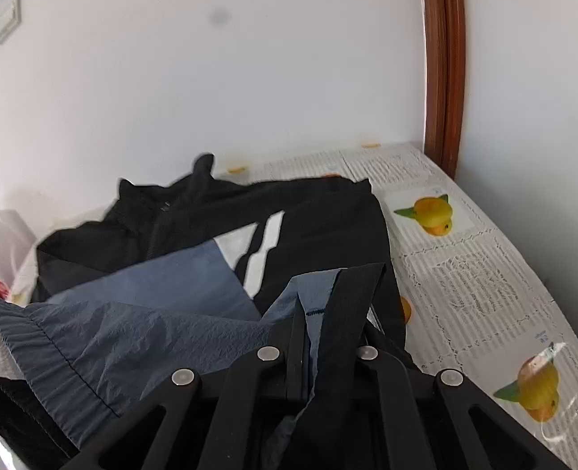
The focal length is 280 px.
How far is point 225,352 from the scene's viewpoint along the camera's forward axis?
0.656 ft

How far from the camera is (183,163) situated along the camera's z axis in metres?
0.469

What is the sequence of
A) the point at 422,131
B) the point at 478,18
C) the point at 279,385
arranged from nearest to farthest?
1. the point at 279,385
2. the point at 478,18
3. the point at 422,131

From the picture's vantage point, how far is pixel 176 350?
0.658 ft

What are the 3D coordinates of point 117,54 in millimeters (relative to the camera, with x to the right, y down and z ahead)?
(-297, -293, 318)

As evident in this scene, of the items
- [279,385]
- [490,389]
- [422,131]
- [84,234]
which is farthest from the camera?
[422,131]

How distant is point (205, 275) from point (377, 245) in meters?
0.187

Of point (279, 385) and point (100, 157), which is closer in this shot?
point (279, 385)

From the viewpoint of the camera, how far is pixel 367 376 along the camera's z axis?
0.071 m

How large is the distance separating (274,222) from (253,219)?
3.1cm

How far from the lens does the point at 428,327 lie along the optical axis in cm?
21.8

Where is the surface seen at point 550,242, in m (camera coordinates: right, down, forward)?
(0.345, 0.012, 0.242)

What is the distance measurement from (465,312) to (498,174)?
25.1 centimetres

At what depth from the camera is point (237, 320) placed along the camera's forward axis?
22.8 centimetres

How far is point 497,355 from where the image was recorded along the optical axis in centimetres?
17.4

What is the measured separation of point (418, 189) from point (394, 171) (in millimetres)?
62

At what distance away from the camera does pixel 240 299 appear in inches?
10.26

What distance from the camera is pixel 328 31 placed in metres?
0.342

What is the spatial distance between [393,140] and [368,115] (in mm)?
74

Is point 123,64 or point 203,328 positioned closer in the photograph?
point 203,328

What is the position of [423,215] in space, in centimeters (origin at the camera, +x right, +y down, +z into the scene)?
(17.4, -2.5, 32.6)

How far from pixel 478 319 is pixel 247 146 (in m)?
0.434
